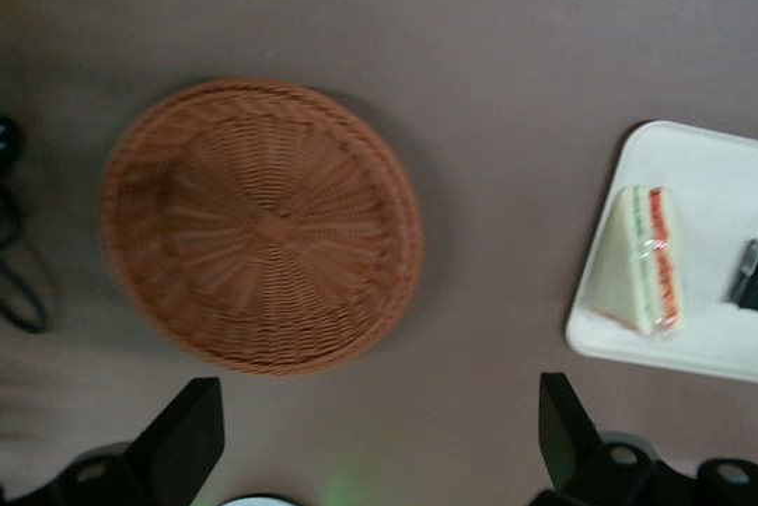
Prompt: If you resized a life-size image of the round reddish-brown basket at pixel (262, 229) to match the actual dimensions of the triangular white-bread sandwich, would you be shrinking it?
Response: yes

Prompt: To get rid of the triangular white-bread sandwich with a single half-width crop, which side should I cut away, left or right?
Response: right

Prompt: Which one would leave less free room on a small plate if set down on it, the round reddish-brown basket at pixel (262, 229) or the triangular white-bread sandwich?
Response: the round reddish-brown basket

